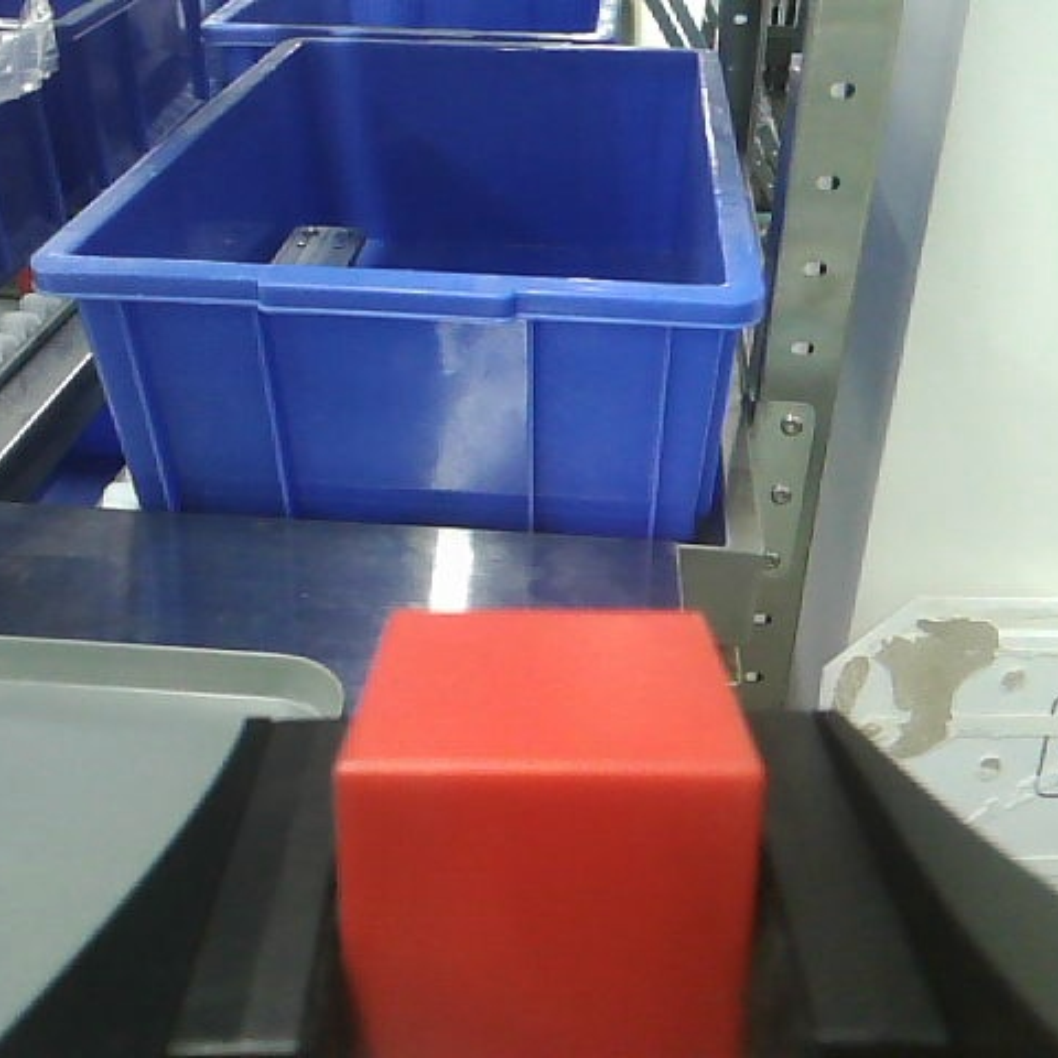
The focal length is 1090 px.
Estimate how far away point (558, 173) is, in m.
0.92
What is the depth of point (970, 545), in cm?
80.2
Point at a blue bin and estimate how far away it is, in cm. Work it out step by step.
Position in the image: (519, 362)
Edge pixels: (36, 261), (760, 299)
Size in pixels = √((760 − 36)² + (299 − 261)²) = 725 px
Physical size ≈ 34.2 cm
Distance from the camera = focal length × physical size ÷ size in pixels = 1090 × 34.2 ÷ 725 = 51.4 cm
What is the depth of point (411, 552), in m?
0.56
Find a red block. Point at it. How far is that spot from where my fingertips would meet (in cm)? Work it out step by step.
Where the fingertips would meet: pixel (540, 765), depth ≈ 12.0 cm
Red block: pixel (552, 781), depth ≈ 7.9 cm
Ahead = object depth − fingertip depth = 7.9 − 12.0 = -4.1 cm
Right of the fingertips ≈ 0.1 cm
Down from the fingertips ≈ -0.9 cm
Total distance = √(ahead² + right² + down²) = √((-4.1)² + 0.1² + (-0.9)²) = 4.2 cm
